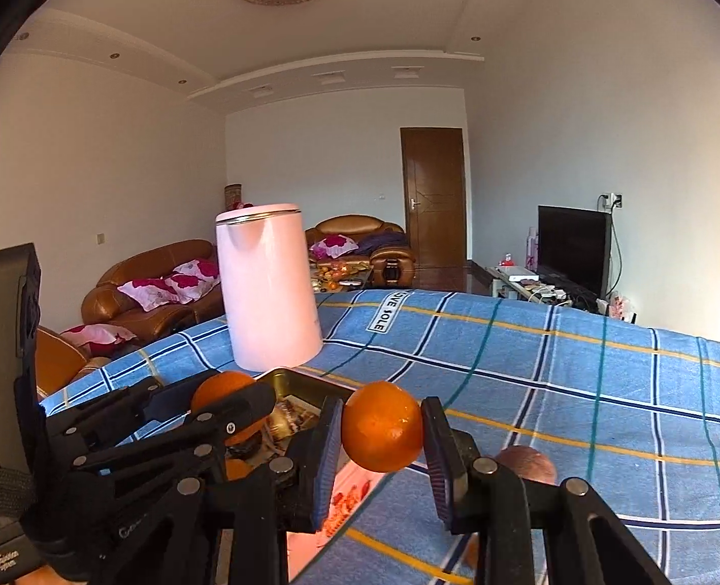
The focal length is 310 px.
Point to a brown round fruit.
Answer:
(526, 463)

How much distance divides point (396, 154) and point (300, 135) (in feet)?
4.50

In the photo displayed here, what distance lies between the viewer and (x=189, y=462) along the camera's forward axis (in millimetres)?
79

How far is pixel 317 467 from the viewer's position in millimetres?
77

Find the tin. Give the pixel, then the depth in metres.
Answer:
[300, 382], 0.307 metres

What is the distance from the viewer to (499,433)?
242mm

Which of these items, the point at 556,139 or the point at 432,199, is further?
the point at 432,199

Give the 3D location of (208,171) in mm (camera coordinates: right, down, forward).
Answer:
(-2075, -1688, 3694)

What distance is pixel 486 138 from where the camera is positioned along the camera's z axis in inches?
125.24

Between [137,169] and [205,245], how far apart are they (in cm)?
125.5

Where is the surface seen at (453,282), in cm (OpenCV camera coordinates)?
(113.4, -13.8, 368.2)

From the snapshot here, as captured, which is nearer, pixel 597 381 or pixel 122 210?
pixel 597 381

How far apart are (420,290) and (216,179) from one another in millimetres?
4328

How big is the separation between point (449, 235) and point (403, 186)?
37.77 inches

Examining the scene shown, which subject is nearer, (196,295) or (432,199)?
(196,295)

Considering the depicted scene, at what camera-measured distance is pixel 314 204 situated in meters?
4.22

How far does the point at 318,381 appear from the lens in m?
0.29

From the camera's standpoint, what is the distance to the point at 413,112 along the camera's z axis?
3.84 meters

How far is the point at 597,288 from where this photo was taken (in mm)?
1246
